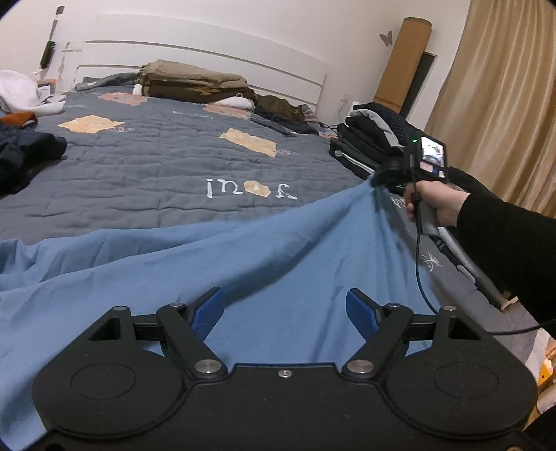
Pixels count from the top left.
Of point [81, 255] and point [430, 181], which has the smaller depth? Reply in plain English.
In the depth comparison of point [81, 255] and point [430, 181], the closer one is point [81, 255].
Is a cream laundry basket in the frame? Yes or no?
no
